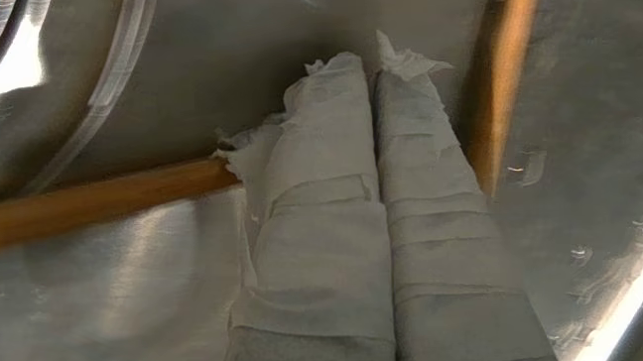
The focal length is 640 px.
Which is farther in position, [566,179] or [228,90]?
[566,179]

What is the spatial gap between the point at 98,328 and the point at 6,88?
0.052m

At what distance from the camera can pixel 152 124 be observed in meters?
0.124

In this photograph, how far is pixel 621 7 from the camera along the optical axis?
0.173 metres

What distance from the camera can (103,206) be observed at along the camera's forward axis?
11.9 centimetres

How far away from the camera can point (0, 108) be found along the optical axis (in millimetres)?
110

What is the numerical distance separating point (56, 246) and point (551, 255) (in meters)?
0.141

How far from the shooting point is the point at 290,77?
134mm

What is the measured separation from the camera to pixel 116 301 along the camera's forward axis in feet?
0.432

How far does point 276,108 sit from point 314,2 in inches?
0.93

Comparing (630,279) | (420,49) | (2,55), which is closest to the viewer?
(2,55)

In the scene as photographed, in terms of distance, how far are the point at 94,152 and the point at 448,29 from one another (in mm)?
84

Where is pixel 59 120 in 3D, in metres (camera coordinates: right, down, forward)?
(-0.048, -0.011, 0.115)

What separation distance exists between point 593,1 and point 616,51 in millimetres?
19

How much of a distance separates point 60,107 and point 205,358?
0.066m

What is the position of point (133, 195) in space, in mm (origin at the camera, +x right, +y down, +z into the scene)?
(-36, 3, 122)

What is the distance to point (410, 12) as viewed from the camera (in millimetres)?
143

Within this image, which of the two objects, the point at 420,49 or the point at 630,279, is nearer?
the point at 420,49

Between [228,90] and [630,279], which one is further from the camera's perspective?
[630,279]

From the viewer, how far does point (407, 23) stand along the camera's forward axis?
0.471ft

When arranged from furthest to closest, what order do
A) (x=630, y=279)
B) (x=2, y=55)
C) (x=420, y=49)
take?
(x=630, y=279) > (x=420, y=49) > (x=2, y=55)

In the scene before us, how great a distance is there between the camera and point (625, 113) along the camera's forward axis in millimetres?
191

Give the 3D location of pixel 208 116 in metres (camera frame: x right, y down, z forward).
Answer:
(-0.023, -0.013, 0.129)
